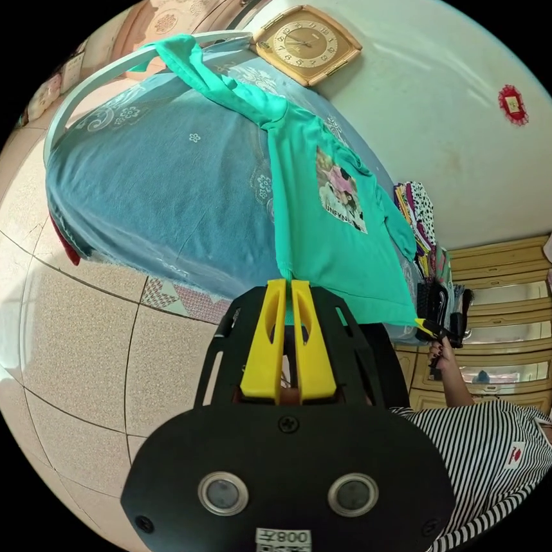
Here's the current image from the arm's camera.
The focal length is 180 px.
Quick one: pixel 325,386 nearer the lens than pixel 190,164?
Yes
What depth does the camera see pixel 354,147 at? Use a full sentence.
In this image, the depth of pixel 354,147 is roughly 693 mm.
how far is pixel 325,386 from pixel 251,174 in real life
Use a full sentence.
Taking depth into account, pixel 251,174 and pixel 325,386 are 379 mm apart.
